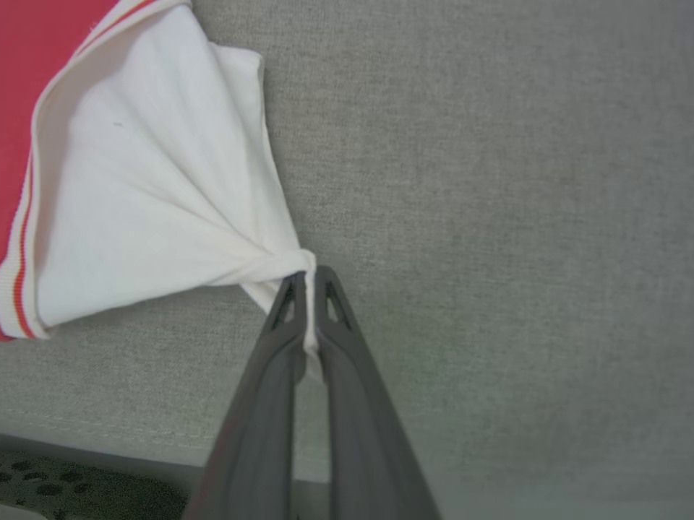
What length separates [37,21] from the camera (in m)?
0.14

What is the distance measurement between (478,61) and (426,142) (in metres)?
0.04

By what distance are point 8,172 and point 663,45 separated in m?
0.31

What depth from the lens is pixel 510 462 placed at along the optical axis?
0.17 metres

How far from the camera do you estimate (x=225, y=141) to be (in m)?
0.15

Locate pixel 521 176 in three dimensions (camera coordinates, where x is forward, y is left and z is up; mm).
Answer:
(169, -79, 38)

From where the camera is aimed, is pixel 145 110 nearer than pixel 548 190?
Yes

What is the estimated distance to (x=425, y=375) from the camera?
16.3 centimetres

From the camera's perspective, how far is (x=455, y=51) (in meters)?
0.17

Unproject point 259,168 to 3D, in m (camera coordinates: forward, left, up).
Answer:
(0.150, 0.038, 0.040)

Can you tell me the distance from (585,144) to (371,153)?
0.10m

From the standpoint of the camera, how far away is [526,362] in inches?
6.58

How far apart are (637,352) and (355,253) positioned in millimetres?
136

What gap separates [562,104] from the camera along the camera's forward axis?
0.559 ft

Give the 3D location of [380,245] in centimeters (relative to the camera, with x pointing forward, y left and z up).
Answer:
(16.3, -1.5, 0.7)

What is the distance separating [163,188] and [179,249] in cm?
2.9

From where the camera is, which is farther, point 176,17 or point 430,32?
point 430,32

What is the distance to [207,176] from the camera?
148 mm

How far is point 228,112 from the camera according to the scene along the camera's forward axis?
14.7 cm

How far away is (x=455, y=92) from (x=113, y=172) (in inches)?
6.33

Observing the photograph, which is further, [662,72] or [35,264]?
[662,72]
